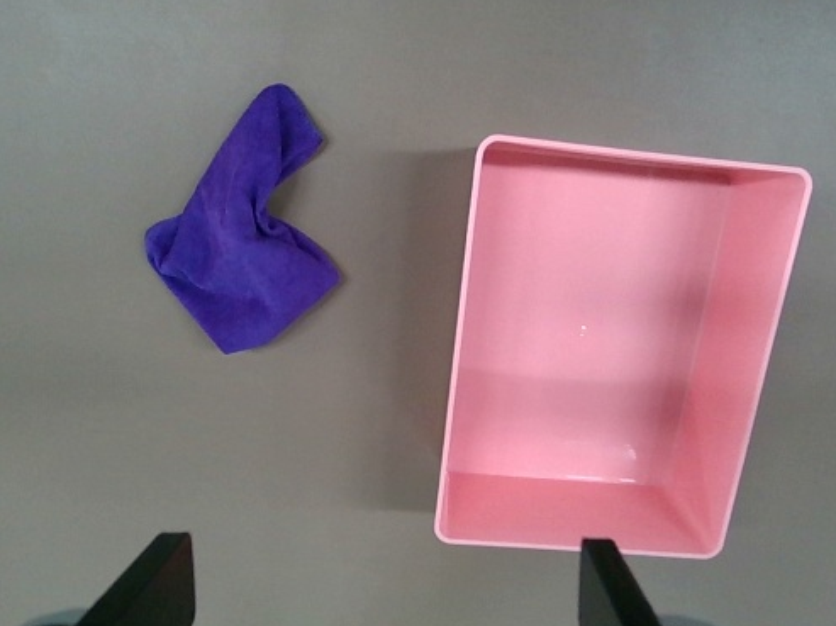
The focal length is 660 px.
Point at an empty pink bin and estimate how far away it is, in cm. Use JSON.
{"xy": [567, 531], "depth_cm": 55.1}
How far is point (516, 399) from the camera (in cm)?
60.4
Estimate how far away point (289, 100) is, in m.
0.521
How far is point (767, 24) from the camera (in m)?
0.525
